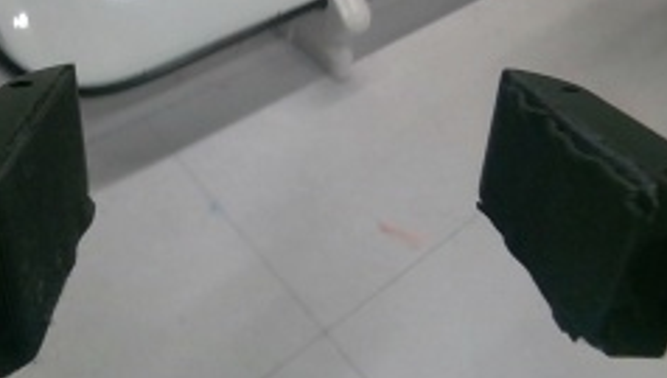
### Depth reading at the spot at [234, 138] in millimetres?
203 millimeters

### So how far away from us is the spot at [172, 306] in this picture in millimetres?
163 millimeters

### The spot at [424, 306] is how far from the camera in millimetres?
182 millimeters

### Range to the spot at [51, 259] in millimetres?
86 millimeters

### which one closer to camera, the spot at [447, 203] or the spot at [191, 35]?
the spot at [191, 35]

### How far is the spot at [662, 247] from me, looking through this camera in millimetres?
84 millimeters

